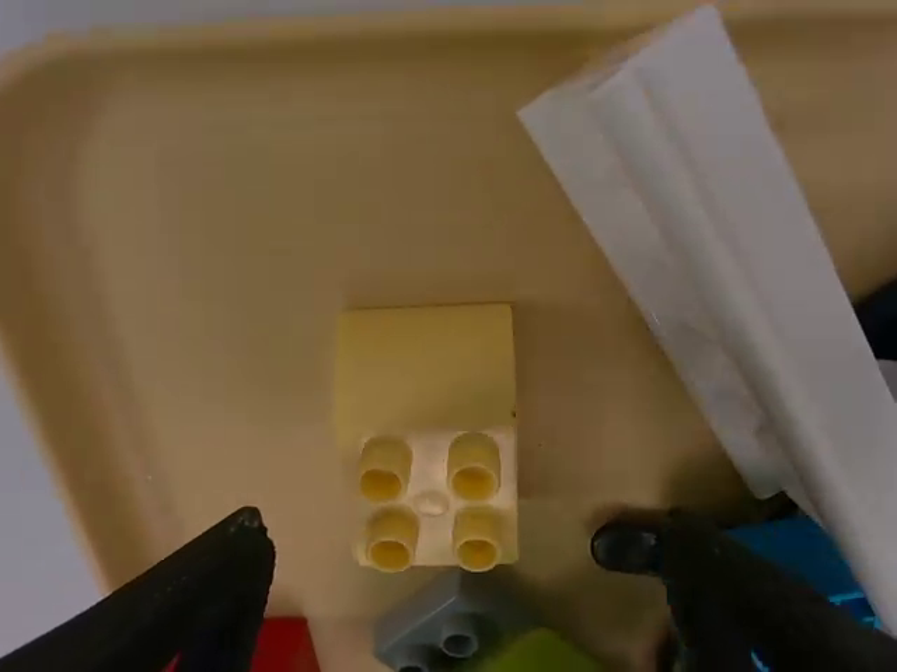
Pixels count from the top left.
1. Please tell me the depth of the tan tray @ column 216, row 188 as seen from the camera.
about 3.9 inches
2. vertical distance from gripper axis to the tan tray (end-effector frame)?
up 2.1 inches
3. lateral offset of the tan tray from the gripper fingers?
left 1.8 inches
